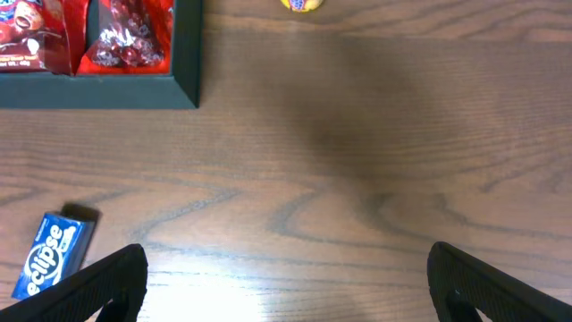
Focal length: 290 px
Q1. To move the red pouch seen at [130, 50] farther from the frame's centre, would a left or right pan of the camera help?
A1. right

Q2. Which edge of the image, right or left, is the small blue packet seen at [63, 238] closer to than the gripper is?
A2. left

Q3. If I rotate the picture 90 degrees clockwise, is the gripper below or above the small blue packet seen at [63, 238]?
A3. below

